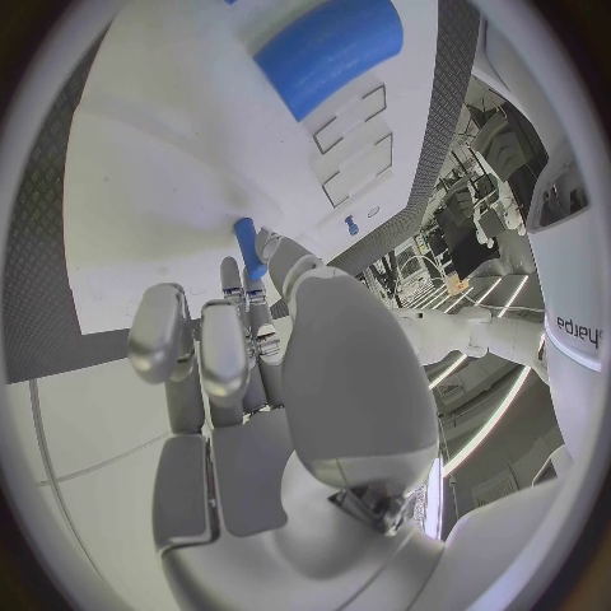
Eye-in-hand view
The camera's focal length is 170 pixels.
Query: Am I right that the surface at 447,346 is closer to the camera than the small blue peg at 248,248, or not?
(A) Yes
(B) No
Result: B
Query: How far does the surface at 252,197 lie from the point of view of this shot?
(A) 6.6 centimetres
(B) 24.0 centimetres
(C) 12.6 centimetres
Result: C
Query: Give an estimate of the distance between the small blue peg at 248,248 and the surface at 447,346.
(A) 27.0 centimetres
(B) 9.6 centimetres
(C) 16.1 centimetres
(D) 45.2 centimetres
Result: D
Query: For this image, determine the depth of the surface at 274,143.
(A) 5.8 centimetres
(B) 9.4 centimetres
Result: B
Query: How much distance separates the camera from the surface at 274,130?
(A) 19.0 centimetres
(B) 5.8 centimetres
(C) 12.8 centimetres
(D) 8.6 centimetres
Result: D
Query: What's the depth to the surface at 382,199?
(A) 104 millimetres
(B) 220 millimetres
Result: B
